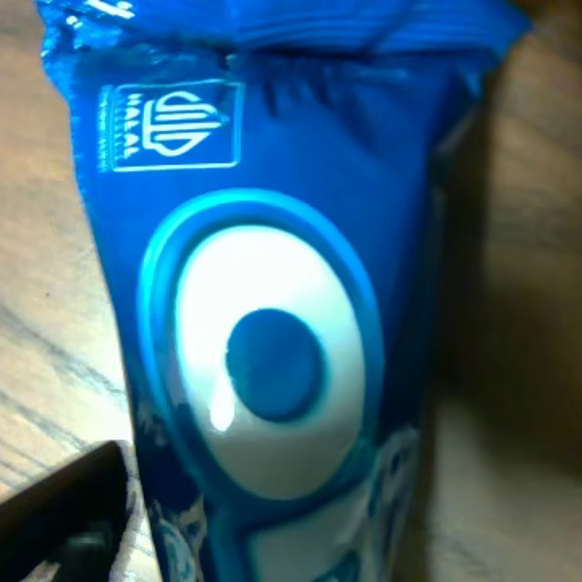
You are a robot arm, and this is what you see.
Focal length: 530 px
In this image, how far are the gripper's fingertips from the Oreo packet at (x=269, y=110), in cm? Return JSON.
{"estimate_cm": 6.8}

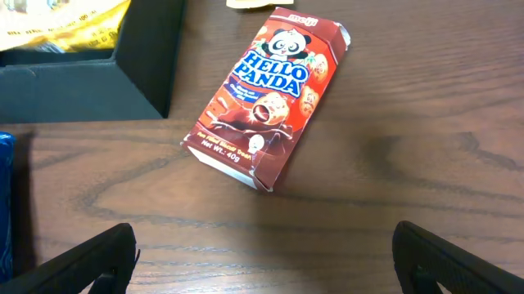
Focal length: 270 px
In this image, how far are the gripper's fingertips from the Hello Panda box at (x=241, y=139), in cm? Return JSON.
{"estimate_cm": 9.2}

